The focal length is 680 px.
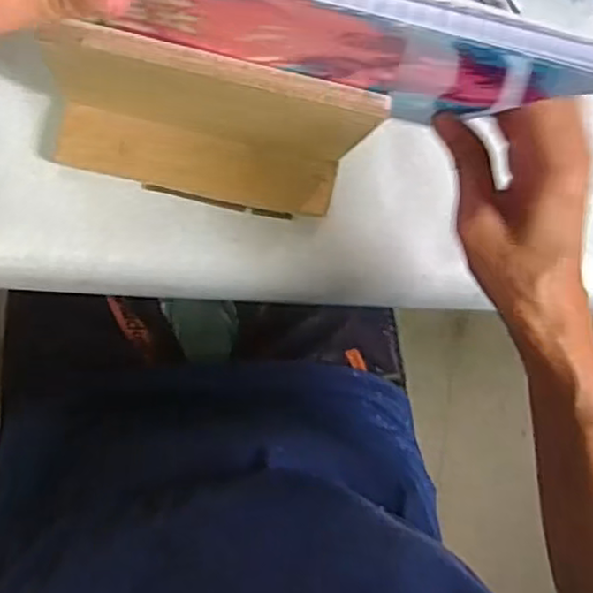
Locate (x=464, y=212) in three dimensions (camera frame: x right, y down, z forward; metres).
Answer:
(0.074, -0.038, 0.304)

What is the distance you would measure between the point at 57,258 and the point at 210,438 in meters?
0.157

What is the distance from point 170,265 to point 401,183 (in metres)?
0.147

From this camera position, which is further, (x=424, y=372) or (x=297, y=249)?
(x=424, y=372)

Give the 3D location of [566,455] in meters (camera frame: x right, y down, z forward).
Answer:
(0.136, 0.079, 0.354)

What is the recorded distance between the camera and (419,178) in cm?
41.3

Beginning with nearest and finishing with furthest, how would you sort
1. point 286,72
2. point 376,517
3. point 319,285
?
point 286,72, point 376,517, point 319,285

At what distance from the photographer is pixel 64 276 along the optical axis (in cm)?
39.1

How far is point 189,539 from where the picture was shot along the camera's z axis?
316 millimetres

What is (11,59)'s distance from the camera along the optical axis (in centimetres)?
37.4

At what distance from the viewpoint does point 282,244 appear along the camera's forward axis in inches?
16.12

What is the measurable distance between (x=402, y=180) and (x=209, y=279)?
13.1 cm

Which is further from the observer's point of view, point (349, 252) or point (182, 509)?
point (349, 252)

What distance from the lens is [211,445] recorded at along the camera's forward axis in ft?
1.467

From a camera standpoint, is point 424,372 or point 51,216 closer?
point 51,216

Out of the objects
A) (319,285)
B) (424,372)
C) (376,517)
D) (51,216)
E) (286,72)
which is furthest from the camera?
(424,372)

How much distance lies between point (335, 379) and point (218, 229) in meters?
0.210

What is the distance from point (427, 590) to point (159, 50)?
0.816ft

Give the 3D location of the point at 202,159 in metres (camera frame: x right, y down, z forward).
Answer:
(-0.054, -0.079, 0.388)

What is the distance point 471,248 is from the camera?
1.003 ft

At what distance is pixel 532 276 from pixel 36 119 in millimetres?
277

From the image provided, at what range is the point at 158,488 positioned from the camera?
38.1 cm

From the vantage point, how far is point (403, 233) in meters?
0.414
